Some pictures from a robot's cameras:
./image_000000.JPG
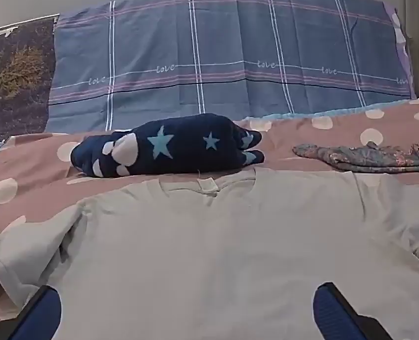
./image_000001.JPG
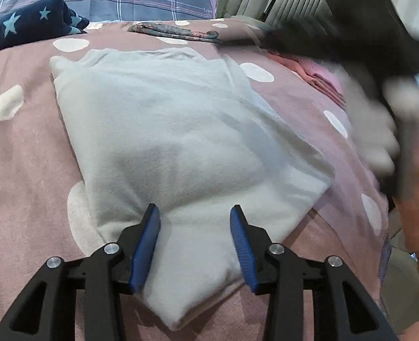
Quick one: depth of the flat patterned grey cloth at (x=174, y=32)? ~0.363 m
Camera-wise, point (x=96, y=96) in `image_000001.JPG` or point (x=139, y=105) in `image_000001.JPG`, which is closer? point (x=96, y=96) in `image_000001.JPG`
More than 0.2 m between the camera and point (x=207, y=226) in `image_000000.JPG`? yes
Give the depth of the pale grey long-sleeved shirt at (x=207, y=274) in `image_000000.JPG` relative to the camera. ~0.298 m
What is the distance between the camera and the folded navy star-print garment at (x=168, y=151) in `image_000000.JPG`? ~0.503 m
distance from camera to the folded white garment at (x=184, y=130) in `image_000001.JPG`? ~0.155 m
